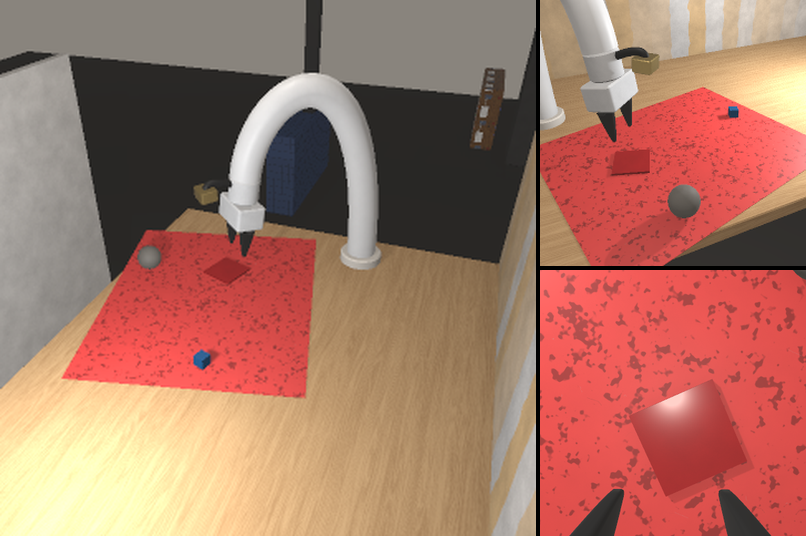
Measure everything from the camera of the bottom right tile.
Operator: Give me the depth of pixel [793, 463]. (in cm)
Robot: It's roughly 19.5 cm from the lens.
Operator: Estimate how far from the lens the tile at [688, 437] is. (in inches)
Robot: Its depth is about 7.4 in.
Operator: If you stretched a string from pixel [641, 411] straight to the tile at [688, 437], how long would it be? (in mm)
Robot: 43 mm or so.
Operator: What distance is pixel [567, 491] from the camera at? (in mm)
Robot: Looks like 193 mm.
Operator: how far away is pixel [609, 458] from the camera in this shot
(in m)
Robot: Looks like 0.192 m.
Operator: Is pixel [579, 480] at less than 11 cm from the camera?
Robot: Nope
